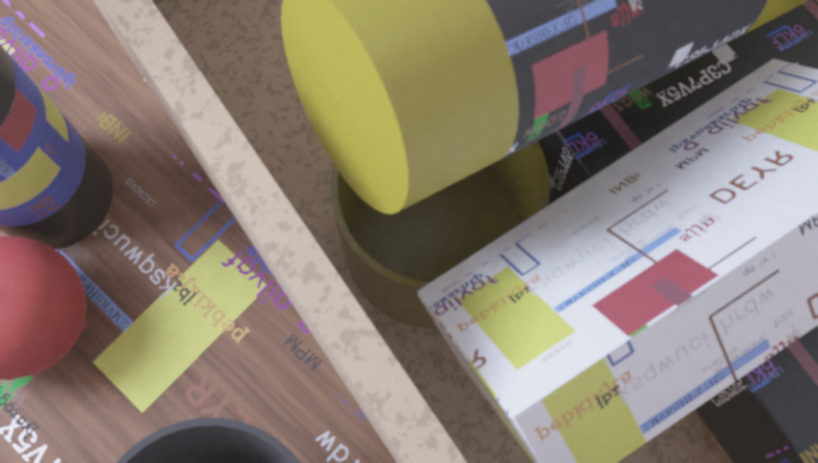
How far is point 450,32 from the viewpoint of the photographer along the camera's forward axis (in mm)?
240

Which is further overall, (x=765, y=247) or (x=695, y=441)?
(x=695, y=441)

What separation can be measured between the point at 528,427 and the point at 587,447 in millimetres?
23

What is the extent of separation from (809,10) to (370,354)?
269 millimetres

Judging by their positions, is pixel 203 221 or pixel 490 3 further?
pixel 203 221

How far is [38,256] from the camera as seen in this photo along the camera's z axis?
38.1 centimetres

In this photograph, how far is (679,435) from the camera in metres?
0.403

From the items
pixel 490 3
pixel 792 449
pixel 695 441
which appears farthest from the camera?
pixel 695 441

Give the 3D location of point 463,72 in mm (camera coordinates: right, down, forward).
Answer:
(15, -45, 242)

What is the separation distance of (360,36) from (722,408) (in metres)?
0.212

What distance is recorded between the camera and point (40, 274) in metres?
0.376

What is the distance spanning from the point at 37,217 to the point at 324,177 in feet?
0.452

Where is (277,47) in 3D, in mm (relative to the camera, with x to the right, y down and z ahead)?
(-71, -100, 465)

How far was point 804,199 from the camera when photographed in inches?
10.33

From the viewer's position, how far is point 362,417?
0.409 m

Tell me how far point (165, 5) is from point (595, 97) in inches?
11.32

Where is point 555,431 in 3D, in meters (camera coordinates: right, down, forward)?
(0.043, 0.059, 0.253)

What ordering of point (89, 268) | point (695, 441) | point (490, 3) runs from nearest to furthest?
point (490, 3)
point (695, 441)
point (89, 268)

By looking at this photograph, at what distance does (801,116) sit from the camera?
298 millimetres

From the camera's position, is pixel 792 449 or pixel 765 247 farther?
pixel 792 449

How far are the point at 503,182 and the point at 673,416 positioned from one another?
0.184 meters

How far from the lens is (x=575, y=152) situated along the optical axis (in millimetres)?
351

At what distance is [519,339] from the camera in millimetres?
273
